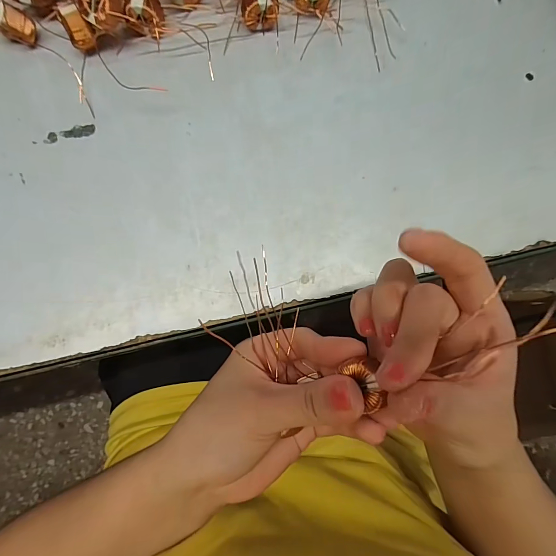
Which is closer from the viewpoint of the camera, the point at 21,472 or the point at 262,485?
the point at 262,485

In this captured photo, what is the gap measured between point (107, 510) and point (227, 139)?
239 mm

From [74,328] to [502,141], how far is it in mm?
327

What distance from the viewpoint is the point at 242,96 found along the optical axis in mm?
245

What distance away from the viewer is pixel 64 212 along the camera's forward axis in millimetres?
223

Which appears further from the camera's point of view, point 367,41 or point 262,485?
point 367,41

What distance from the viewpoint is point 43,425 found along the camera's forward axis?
84.0 centimetres

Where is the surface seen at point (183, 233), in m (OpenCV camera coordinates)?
(-0.064, -0.030, 0.227)

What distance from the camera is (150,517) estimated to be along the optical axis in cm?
17.1

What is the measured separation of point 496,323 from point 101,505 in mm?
225

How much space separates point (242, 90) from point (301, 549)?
0.299 metres

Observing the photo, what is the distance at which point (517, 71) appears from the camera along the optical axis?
0.267 metres

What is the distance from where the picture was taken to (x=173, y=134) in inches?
9.33

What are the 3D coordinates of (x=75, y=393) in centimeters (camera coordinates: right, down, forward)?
(-52.6, 29.9, 85.7)

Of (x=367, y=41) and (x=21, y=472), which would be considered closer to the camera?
(x=367, y=41)

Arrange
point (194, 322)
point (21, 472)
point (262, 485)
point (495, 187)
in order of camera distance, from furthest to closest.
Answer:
point (21, 472)
point (495, 187)
point (194, 322)
point (262, 485)

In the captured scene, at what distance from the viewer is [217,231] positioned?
0.229 meters

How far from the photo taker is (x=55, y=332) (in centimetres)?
21.0

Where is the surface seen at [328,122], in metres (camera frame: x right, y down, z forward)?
(0.036, -0.112, 0.245)

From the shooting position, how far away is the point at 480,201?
0.809ft

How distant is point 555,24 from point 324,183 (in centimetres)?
22.4

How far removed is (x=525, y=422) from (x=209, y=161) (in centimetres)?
101.0

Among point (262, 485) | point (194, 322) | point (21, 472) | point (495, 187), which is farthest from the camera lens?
point (21, 472)
